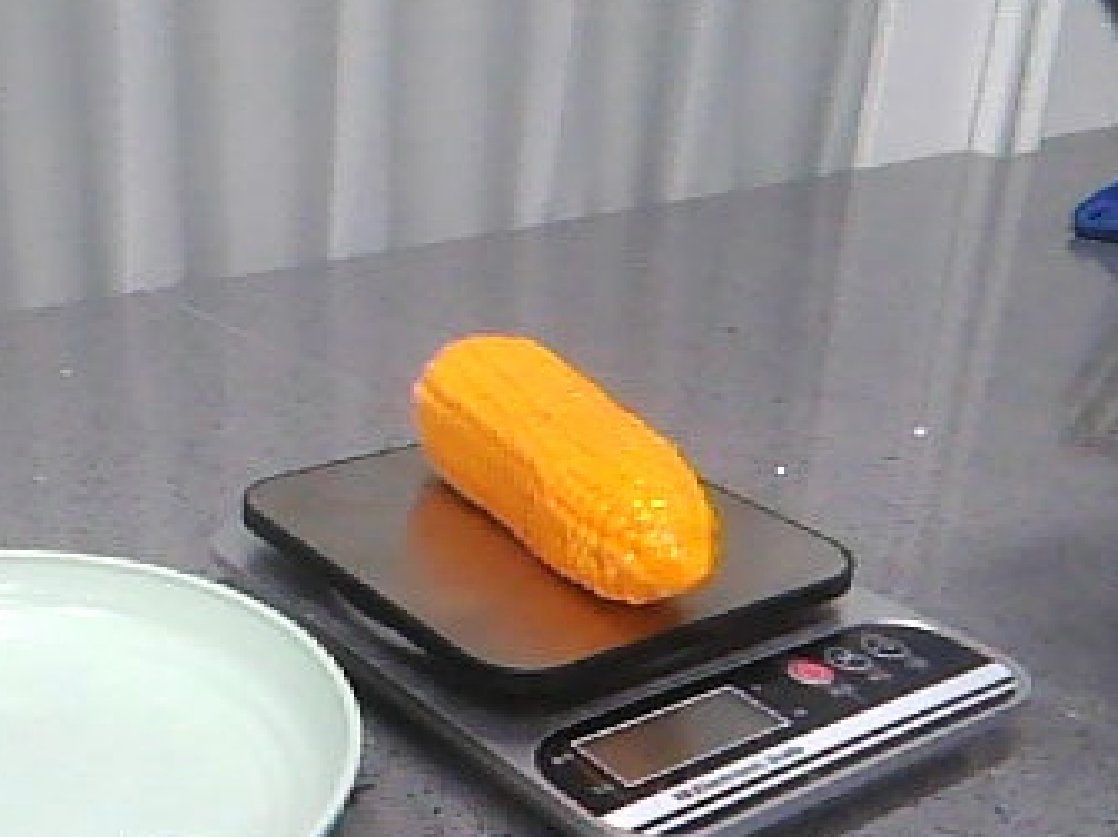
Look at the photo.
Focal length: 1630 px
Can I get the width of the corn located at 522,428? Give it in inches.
1.8
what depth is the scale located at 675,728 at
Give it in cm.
39.9
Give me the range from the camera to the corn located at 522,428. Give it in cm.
44.7
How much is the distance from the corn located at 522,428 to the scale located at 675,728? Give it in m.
0.098
